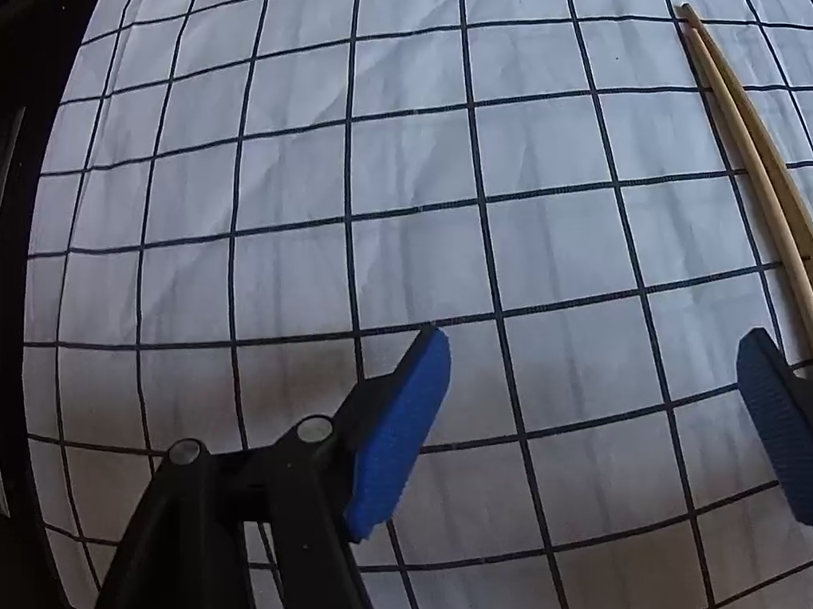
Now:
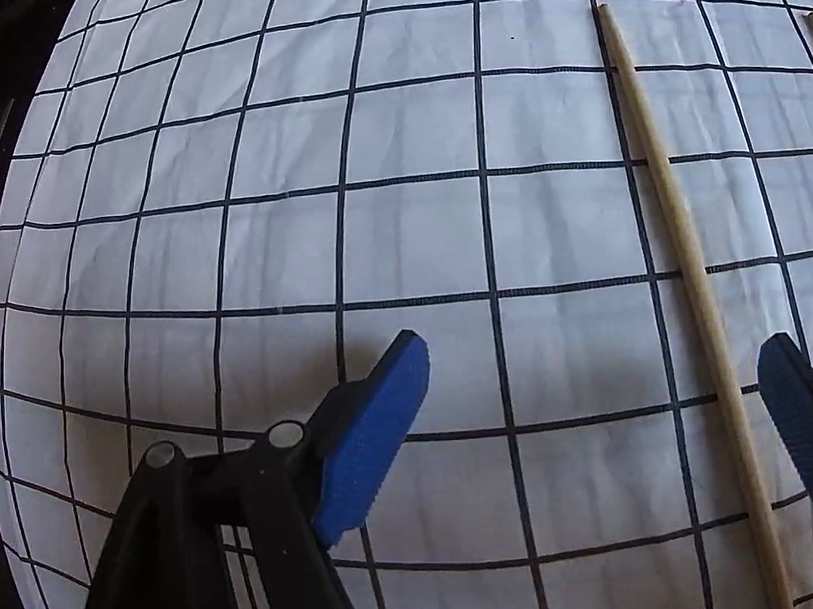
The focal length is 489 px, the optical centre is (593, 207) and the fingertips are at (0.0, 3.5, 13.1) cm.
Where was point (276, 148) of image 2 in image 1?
[397, 163]
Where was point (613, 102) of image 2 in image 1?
[710, 121]
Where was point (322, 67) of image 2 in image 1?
[433, 79]
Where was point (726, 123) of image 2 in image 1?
[796, 137]
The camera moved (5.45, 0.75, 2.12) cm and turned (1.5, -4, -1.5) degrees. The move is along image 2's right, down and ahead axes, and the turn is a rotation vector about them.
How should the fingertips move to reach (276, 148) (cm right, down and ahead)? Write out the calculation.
Same point in image 1: (397, 163)
Lens distortion: too large to triangulate
Depth by eye ≈ 14.4 cm
Right of the camera ≈ -11.1 cm
Down from the camera ≈ -2.1 cm
Offset = (right, down, depth) - fingertips = (-11.1, -2.1, 14.4) - (0.0, 3.5, 13.1) = (-11.1, -5.6, 1.3) cm
Would the fingertips close on that exact spot? no
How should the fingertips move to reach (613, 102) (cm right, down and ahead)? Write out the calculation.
Same point in image 1: (710, 121)
Lens distortion: small
Corrected for the turn = (710, 121) rotated by (-1.5, 4, 1.5) degrees = (748, 136)
Parallax in x = 748 - 613 = 135 px
Pixels from centre = 748 - 593 = 155 px
Depth = (focal length * move right - pixels from centre * move ahead) / parallax = (489 * 5.45 - 155 * 2.12) / 135 = (2665.05 - 328.6) / 135 = 2336.45 / 135 = 17.3 cm
Right of the camera = (x - centre x) * depth / focal length = (613 - 593) * 17.3 / 489 = 0.7 cm
Down from the camera = (y - centre y) * depth / focal length = (102 - 207) * 17.3 / 489 = -3.7 cm
Offset = (right, down, depth) - fingertips = (0.7, -3.7, 17.3) - (0.0, 3.5, 13.1) = (0.7, -7.2, 4.2) cm
Would the fingertips close on that exact spot? no
